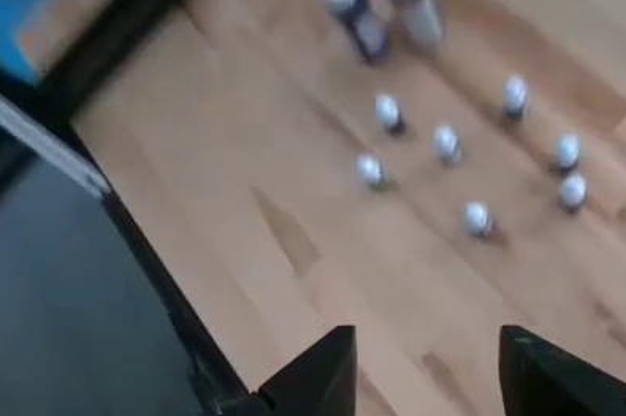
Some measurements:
Pointing the fingers straight at the small bottle at pixel 360,18 calls for a shift of 2.7 cm left and 9.3 cm up.
